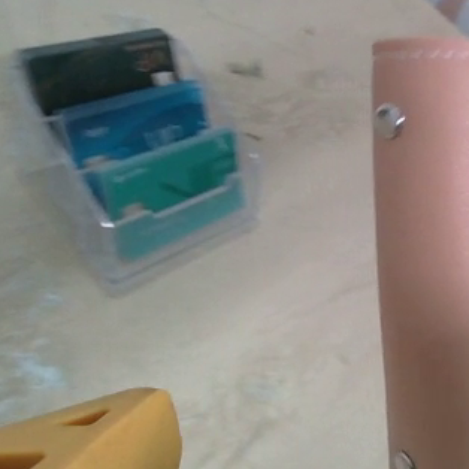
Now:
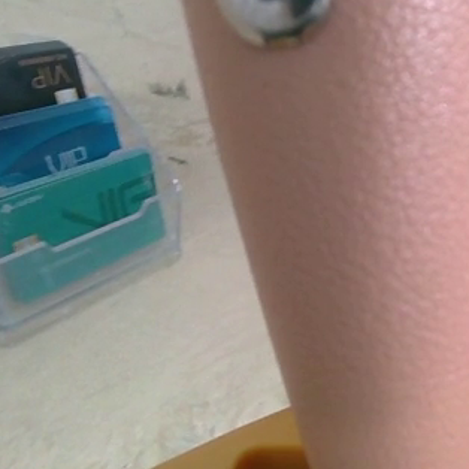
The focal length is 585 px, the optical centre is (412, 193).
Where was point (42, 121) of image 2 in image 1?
[145, 102]
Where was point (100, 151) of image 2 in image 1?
[192, 129]
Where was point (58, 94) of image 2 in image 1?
[156, 76]
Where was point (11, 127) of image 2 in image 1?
[120, 107]
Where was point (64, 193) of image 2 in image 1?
[164, 166]
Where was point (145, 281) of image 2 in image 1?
[226, 246]
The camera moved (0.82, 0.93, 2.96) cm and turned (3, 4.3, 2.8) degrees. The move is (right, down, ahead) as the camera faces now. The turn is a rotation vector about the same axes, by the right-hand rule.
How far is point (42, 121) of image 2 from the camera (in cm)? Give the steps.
Same point in image 1: (145, 102)
Lens distortion: too large to triangulate
Depth ≈ 29.7 cm
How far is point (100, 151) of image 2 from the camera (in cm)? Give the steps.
Same point in image 1: (192, 129)
Lens distortion: small
With the camera's turn undone = (192, 129) rotated by (-3, -4.3, -2.8) degrees = (139, 170)
Parallax in x = 139 − 100 = 39 px
Pixels from centre = 139 − 412 = -273 px
Depth = (focal length × move right − pixels from centre × move ahead) ÷ parallax = (585 × 0.82 − (-273) × 2.96) ÷ 39 = (479.7 − (-808.08)) ÷ 39 = 1287.78 ÷ 39 = 33.0 cm
